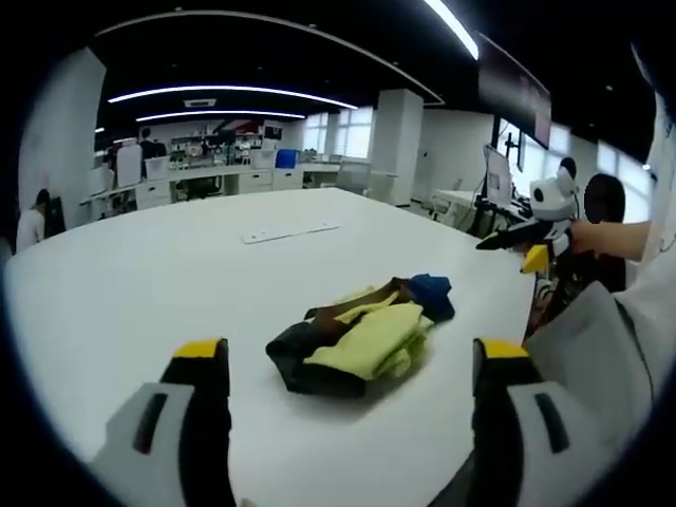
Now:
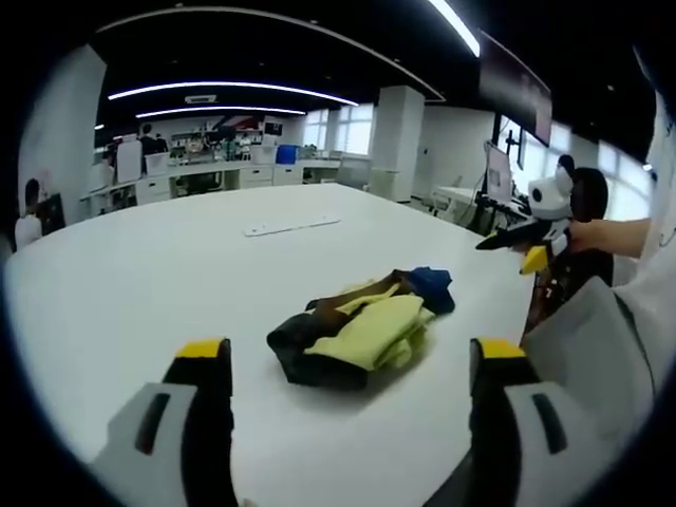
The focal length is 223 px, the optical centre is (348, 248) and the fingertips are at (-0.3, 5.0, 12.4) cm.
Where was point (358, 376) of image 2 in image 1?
[357, 385]
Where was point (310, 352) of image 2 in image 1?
[309, 362]
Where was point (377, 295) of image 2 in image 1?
[376, 303]
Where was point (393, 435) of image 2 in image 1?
[392, 443]
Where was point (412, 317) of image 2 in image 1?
[411, 326]
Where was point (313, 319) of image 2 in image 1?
[312, 328]
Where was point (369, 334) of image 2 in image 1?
[368, 343]
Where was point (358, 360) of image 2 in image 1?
[357, 370]
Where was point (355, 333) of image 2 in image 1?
[354, 342]
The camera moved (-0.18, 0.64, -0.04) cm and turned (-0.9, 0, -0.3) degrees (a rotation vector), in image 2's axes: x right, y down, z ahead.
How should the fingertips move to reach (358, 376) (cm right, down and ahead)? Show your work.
Match in image 1: (357, 385)
Lens distortion: too large to triangulate
Depth ≈ 18.7 cm
Right of the camera ≈ 1.0 cm
Down from the camera ≈ 12.2 cm
From the fingertips = (right, down, depth) − fingertips = (1.0, 12.2, 18.7) − (-0.3, 5.0, 12.4) = (1.3, 7.2, 6.3) cm
Would the fingertips close on that exact spot? no
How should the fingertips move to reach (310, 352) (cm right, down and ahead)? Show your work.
Match in image 1: (309, 362)
Lens distortion: small
Without the rotation = (309, 362) rotated by (0.9, 0, 0.3) degrees = (309, 357)
Parallax in y = 357 − 352 = 5 px, too small to triangulate
Depth ≈ 21.1 cm
Right of the camera ≈ -4.0 cm
Down from the camera ≈ 10.7 cm
From the fingertips = (right, down, depth) − fingertips = (-4.0, 10.7, 21.1) − (-0.3, 5.0, 12.4) = (-3.7, 5.7, 8.7) cm
Would the fingertips close on that exact spot? no
